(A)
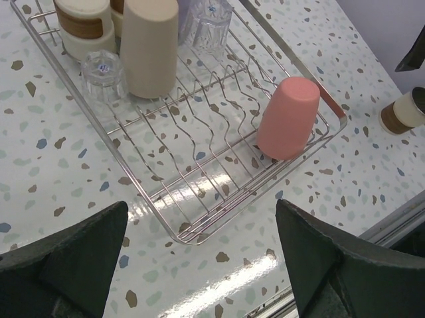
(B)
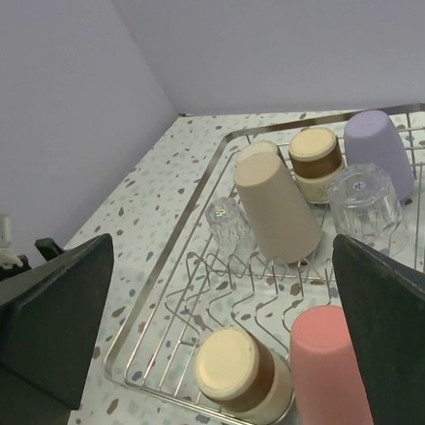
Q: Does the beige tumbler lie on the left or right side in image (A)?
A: left
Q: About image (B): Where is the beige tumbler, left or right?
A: right
